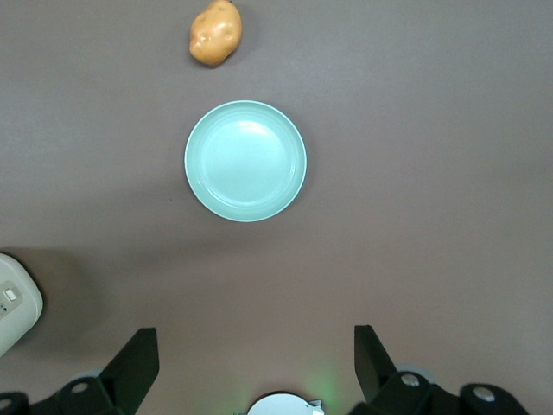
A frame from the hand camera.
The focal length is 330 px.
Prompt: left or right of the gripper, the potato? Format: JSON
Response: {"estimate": "left"}

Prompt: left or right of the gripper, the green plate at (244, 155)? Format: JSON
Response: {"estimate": "left"}

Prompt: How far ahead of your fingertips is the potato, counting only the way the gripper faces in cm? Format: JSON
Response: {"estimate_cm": 35.1}

